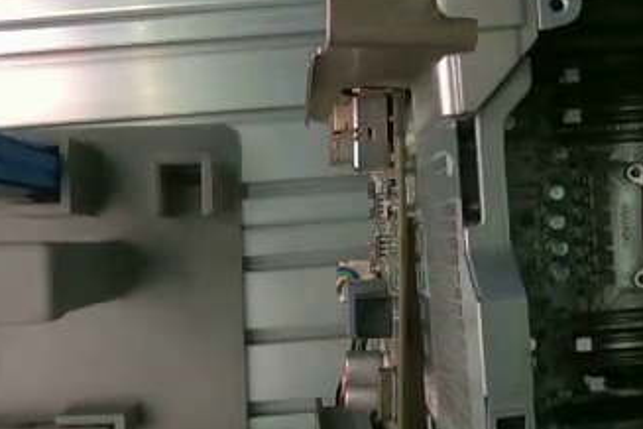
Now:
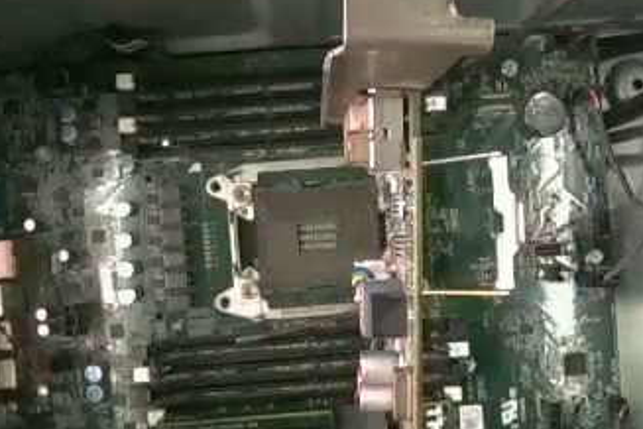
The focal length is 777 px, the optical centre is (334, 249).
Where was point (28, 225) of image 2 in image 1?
hidden
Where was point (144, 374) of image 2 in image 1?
[587, 344]
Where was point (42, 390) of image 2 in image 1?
hidden
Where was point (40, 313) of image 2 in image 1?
hidden
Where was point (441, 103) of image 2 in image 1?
out of view
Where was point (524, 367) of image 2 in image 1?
out of view
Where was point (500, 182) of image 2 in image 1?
out of view
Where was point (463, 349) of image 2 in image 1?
out of view
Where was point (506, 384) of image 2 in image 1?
out of view
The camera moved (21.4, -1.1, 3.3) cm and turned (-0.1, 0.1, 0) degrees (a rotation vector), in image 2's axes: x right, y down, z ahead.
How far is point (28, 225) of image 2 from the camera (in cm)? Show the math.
Same point in image 1: hidden, so can't triangulate
Depth ~ 36.3 cm
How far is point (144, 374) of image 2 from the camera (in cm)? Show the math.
Same point in image 1: (587, 344)
Lens distortion: small
Without the rotation = (587, 344) rotated by (0.1, -0.1, 0) degrees = (585, 343)
Shift in x = 585 - 144 = 441 px
Pixels from centre = 585 - 334 = 251 px
Depth = (focal length * move right - pixels from centre * move ahead) / shift = (777 * 21.4 - 251 * 3.3) / 441 = (16627.8 - 828.3) / 441 = 15799.5 / 441 = 35.8 cm
